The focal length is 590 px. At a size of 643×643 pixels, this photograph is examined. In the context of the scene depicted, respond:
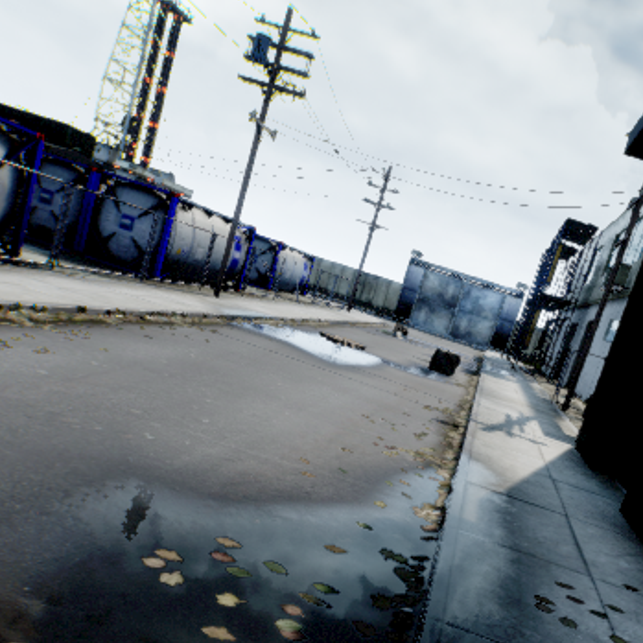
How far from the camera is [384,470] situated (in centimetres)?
739

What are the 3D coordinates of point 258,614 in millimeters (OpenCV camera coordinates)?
(-388, 1859, 3630)

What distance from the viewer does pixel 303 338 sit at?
1958 centimetres

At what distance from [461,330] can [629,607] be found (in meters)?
53.1

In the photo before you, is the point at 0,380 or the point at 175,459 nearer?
the point at 175,459

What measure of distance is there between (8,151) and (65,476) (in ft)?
38.7

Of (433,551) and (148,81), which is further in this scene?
(148,81)

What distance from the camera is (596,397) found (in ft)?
39.0

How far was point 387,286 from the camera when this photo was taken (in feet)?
192

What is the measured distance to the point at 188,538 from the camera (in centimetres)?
441

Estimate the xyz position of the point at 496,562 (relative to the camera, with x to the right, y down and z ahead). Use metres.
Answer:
(1.55, 2.13, 4.82)

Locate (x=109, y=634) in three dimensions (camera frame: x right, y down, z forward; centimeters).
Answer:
(-111, 168, 317)

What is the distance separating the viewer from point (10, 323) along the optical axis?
985cm

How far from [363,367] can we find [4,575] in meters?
13.6

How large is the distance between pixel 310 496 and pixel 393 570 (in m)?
1.42

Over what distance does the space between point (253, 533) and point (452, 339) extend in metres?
51.7

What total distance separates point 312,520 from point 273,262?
1276 inches

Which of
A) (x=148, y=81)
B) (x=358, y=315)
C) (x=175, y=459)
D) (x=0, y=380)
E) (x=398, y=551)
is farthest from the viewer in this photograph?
(x=148, y=81)

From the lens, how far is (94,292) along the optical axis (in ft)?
47.9

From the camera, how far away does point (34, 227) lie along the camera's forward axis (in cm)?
2324

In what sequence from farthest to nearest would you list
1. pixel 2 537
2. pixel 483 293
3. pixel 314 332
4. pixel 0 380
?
pixel 483 293, pixel 314 332, pixel 0 380, pixel 2 537

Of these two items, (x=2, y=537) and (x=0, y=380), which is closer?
(x=2, y=537)

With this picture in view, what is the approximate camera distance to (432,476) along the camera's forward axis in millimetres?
7708
